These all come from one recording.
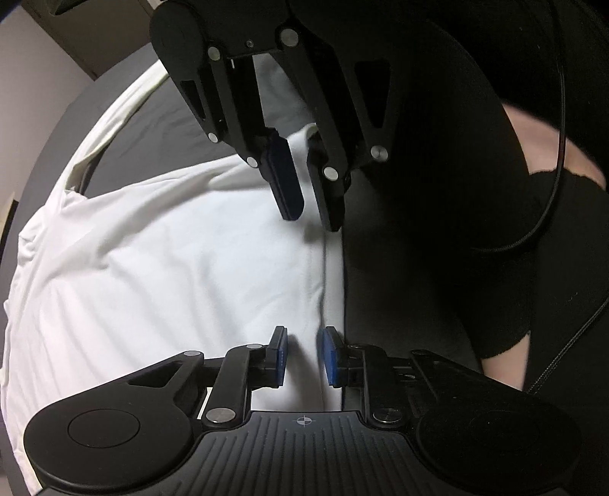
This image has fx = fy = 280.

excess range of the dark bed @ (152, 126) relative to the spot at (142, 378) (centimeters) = 20.8
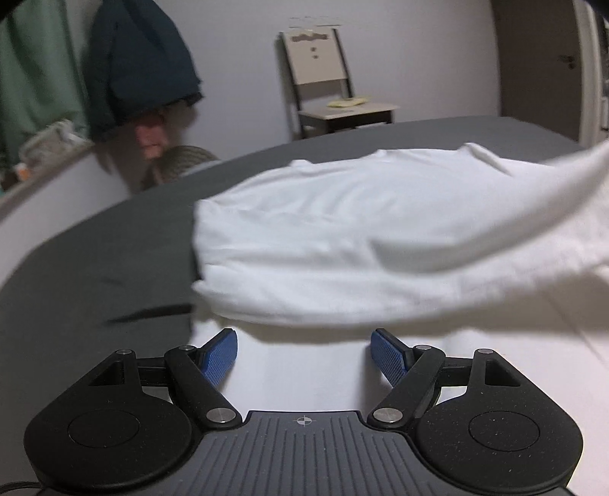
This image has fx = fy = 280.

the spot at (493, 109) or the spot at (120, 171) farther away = spot at (493, 109)
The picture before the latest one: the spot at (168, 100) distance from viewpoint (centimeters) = 28.9
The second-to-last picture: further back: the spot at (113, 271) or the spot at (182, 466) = spot at (113, 271)
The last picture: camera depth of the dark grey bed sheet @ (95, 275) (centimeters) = 30.4
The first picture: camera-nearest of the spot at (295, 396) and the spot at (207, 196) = spot at (295, 396)
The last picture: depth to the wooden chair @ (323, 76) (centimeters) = 146.3
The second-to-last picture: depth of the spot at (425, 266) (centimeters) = 17.8
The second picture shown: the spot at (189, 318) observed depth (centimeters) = 22.2
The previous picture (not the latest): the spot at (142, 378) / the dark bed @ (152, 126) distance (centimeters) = 32.1
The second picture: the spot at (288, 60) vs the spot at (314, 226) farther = spot at (288, 60)
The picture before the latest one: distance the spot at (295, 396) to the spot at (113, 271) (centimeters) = 20.4
